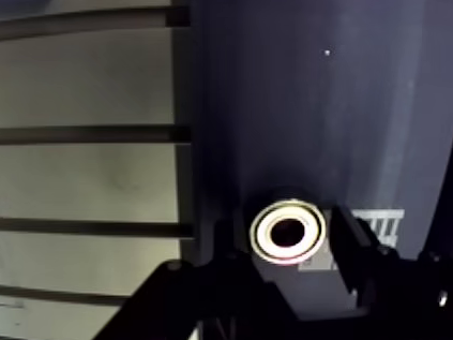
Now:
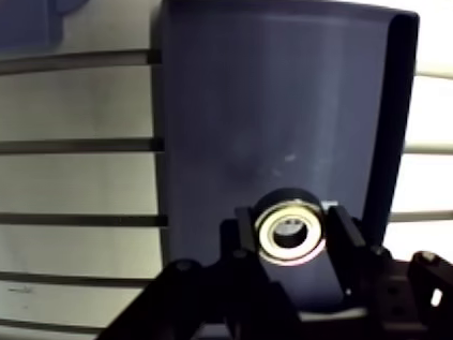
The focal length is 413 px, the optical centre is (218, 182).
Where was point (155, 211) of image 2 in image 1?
[175, 219]
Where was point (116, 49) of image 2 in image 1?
[127, 6]
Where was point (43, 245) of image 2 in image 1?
[35, 255]
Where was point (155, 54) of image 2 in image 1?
[180, 12]
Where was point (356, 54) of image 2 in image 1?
[440, 25]
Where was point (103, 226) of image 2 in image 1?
[109, 236]
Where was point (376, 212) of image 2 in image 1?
[449, 225]
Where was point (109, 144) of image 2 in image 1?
[117, 132]
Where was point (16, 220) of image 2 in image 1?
[2, 225]
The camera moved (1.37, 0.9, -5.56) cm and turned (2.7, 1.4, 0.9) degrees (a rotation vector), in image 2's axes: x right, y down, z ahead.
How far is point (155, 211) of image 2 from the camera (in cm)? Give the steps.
In image 1: (175, 219)
Lens distortion: small
With the camera's turn undone = (175, 219) rotated by (-2.7, -1.4, -0.9) degrees = (165, 240)
Disparity in y = 240 − 211 = 29 px
Pixels from centre = 240 − 182 = 58 px
Depth = (focal length × move down − pixels from centre × move ahead) ÷ disparity = (413 × 0.9 − 58 × (-5.56)) ÷ 29 = (371.7 − (-322.48)) ÷ 29 = 694.18 ÷ 29 = 23.9 cm
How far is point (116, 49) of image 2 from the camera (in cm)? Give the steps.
In image 1: (127, 6)
Lens distortion: too large to triangulate
Depth ≈ 20.6 cm
